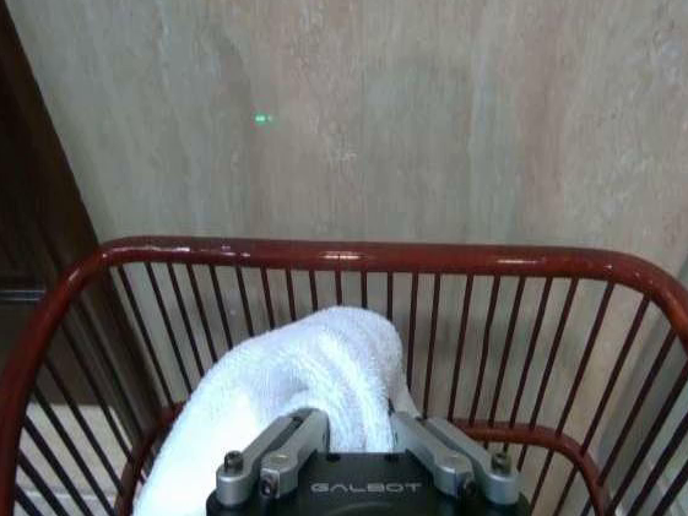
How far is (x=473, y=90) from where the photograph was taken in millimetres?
275

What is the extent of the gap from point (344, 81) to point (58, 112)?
217 mm

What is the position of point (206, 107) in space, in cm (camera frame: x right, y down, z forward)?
(-9.9, -8.2, 29.1)

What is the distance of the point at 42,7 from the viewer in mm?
265

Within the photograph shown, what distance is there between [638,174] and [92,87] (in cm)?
39.4

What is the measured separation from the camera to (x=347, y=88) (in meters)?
0.279

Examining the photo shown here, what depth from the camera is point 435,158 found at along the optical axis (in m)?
0.297

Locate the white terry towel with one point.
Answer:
[274, 400]

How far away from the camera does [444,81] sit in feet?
0.895

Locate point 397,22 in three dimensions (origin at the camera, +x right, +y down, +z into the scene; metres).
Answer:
(0.034, -0.112, 0.259)

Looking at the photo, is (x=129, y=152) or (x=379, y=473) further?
(x=129, y=152)

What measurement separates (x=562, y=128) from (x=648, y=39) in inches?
2.19

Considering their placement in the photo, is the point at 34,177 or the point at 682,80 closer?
the point at 682,80

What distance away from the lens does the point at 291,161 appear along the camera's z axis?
306 mm

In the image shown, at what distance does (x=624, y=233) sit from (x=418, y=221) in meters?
0.153

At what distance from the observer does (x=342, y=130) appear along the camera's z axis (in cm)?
29.3

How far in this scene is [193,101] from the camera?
0.289 m

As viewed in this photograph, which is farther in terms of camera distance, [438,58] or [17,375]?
[438,58]
